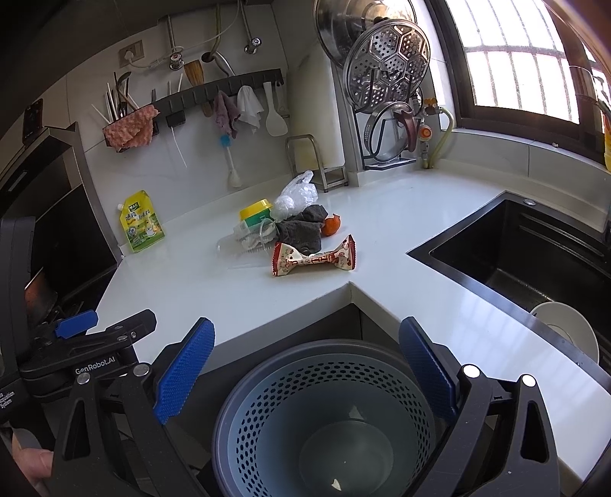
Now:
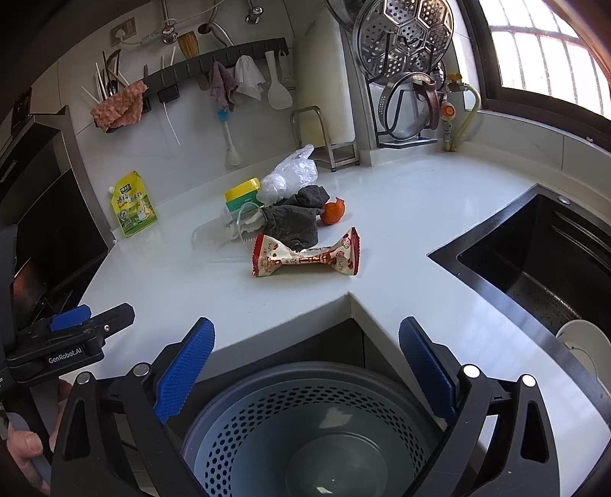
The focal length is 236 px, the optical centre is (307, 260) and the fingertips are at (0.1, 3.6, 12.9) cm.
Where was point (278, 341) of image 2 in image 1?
[294, 325]
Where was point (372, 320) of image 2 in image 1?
[371, 300]
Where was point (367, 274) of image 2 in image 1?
[363, 269]
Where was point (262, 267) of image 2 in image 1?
[280, 268]
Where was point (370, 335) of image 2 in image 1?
[368, 313]
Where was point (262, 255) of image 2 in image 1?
[281, 259]
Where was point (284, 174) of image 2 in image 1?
[292, 196]
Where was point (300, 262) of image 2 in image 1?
[312, 261]
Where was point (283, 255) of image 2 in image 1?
[297, 258]
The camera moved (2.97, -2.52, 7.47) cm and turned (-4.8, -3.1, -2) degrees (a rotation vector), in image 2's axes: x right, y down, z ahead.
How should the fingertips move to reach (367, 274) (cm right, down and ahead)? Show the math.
In image 1: (363, 269)
Lens distortion: small
Without the rotation = (363, 269) rotated by (4.8, 3.1, 2) degrees = (377, 251)
Shift in y = 251 - 274 = -23 px
Pixels from centre = 251 - 260 = -9 px
Depth = (focal length * move down - pixels from centre * move ahead) / shift = (236 * (-2.52) - (-9) * 7.47) / (-23) = (-594.72 - (-67.23)) / (-23) = -527.49 / (-23) = 22.9 cm
Right of the camera ~ 6.1 cm
Down from the camera ~ 1.4 cm
Offset = (right, down, depth) - fingertips = (6.1, 1.4, 22.9) - (0.1, 3.6, 12.9) = (6.0, -2.2, 10.0) cm
Between the fingers? no
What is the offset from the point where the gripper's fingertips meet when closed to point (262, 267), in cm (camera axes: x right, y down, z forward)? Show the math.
In image 1: (280, 268)
Lens distortion: small
Without the rotation = (280, 268) rotated by (4.8, 3.1, 2) degrees = (293, 248)
Shift in x = 293 - 262 = 31 px
Pixels from centre = 293 - 307 = -14 px
Depth = (focal length * move right - pixels from centre * move ahead) / shift = (236 * 2.97 - (-14) * 7.47) / 31 = (700.92 - (-104.58)) / 31 = 805.5 / 31 = 26.0 cm
Right of the camera = (x - centre x) * depth / focal length = (262 - 307) * 26.0 / 236 = -5.0 cm
Down from the camera = (y - centre y) * depth / focal length = (267 - 260) * 26.0 / 236 = 0.8 cm
Offset = (right, down, depth) - fingertips = (-5.0, 0.8, 26.0) - (0.1, 3.6, 12.9) = (-5.1, -2.8, 13.1) cm
Between the fingers? no
